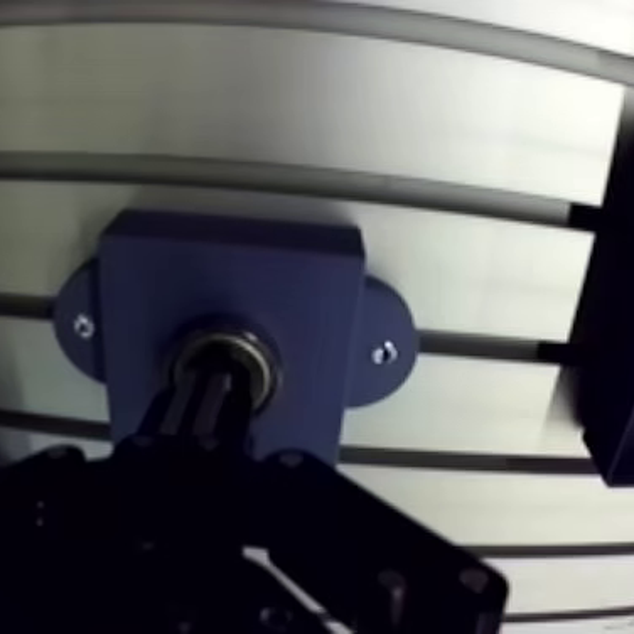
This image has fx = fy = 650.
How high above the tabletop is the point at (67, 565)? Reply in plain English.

Its height is 12.4 centimetres.

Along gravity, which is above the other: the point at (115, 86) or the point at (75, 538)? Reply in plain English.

The point at (75, 538) is higher.

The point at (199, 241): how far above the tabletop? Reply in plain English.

Its height is 2.3 centimetres.

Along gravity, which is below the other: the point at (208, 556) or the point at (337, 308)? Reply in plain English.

The point at (337, 308) is lower.

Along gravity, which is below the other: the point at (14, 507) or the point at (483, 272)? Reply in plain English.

The point at (483, 272) is lower.

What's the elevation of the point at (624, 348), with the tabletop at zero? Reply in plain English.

Its height is 1.6 centimetres.

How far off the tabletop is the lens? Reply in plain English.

The camera is at 18.8 centimetres.

